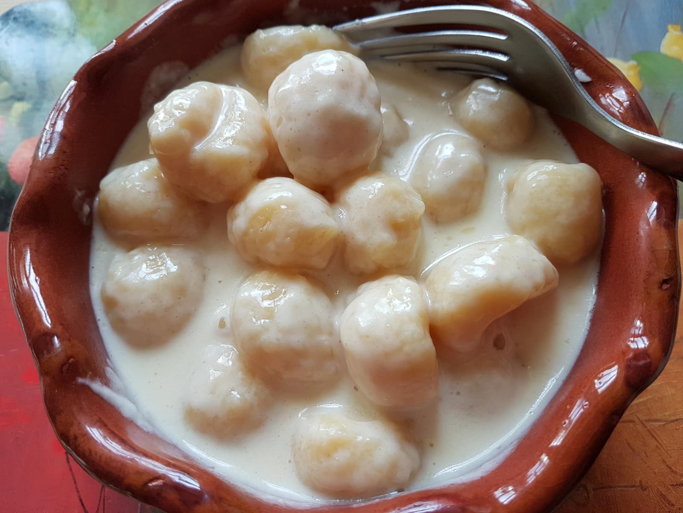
How broad is the gnocchi dumpling at (325,117) in mm?
30 millimetres wide.
In the actual world, the gnocchi dumpling at (325,117) is how far from the food in bowl at (344,269) in mm?
About 42 millimetres apart.
Do you know how wide the food in bowl at (344,269) is in mm?
It's about 134 millimetres across.
